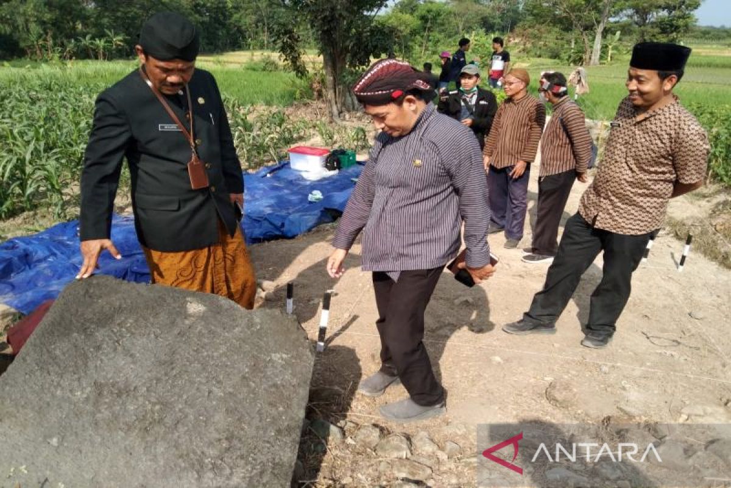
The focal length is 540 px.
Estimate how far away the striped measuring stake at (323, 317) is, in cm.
325.4
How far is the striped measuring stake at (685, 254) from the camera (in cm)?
494.9
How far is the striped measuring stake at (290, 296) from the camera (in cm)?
343.2
